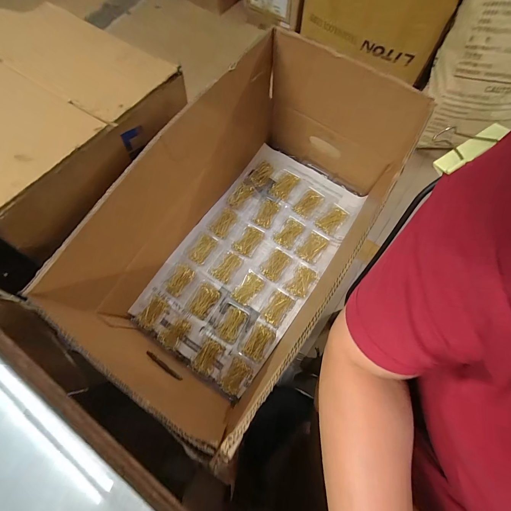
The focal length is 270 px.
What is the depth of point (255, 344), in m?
0.572
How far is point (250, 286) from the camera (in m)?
0.612
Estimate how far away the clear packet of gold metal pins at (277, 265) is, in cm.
64.0
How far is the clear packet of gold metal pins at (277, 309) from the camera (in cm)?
60.2
